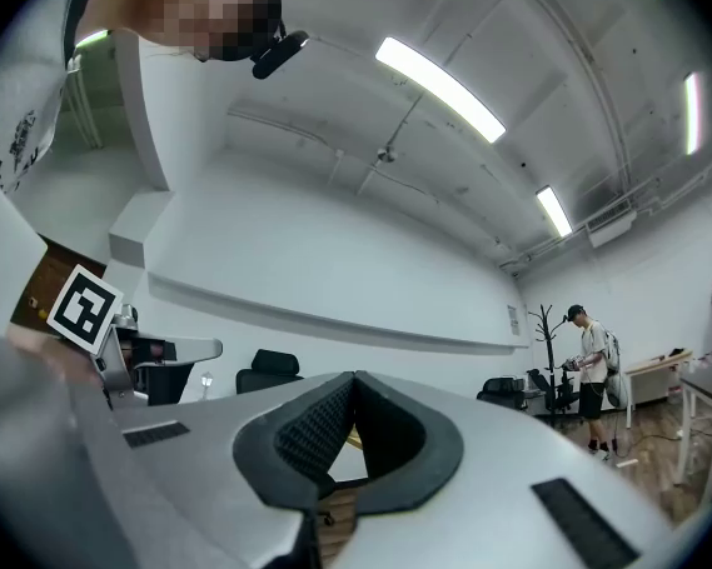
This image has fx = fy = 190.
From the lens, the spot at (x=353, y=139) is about 1.80 metres away.
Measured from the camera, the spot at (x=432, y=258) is 2.43 metres away.
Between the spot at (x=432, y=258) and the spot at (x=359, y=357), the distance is 1.61 metres.
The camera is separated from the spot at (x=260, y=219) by 1.59 metres.
